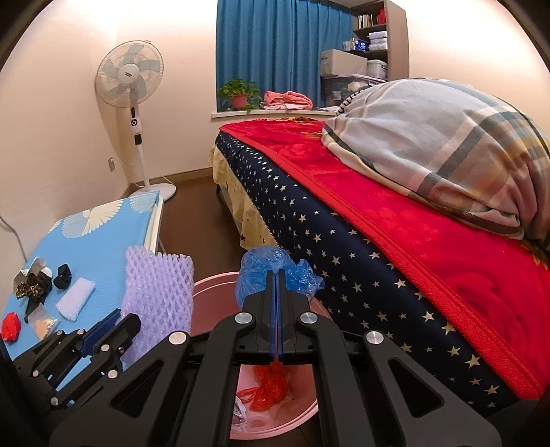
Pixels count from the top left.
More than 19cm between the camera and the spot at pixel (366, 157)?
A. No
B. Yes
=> B.
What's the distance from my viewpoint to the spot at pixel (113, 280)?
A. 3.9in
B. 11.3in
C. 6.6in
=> B.
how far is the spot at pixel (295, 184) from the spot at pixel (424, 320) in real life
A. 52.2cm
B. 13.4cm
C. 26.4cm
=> C.
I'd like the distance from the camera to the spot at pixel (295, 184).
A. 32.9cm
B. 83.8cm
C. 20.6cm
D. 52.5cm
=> A.
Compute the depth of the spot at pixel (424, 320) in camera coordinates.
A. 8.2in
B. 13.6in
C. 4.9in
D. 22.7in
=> C.
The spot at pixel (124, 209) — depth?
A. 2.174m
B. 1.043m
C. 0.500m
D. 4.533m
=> C.
